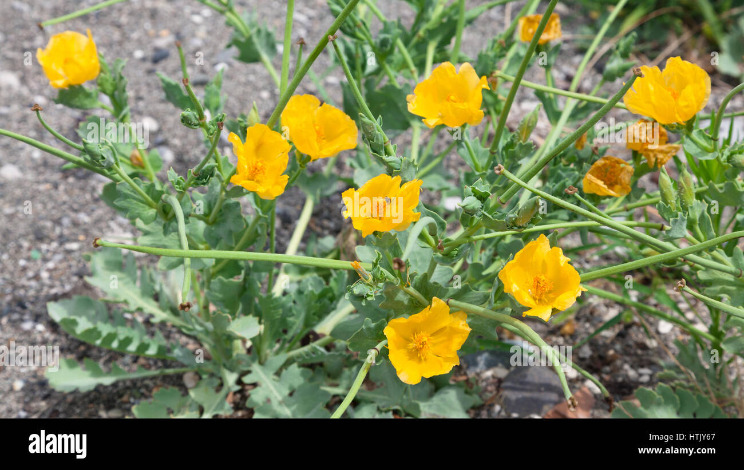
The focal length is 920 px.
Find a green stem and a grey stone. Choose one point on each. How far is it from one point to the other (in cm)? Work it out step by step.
Green stem: at (240, 255), depth ≈ 58.8 cm
Grey stone: at (530, 390), depth ≈ 84.3 cm
Difference across the image ≈ 26.4 cm
Depth difference = 84.3 − 58.8 = 25.5 cm
Straight-line distance = √(difference across the image² + depth difference²) = √(26.4² + 25.5²) = 36.7 cm
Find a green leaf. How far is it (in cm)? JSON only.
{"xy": [91, 375], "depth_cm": 80.0}
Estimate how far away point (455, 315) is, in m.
0.613
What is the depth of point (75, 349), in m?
0.864
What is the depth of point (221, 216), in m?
0.677
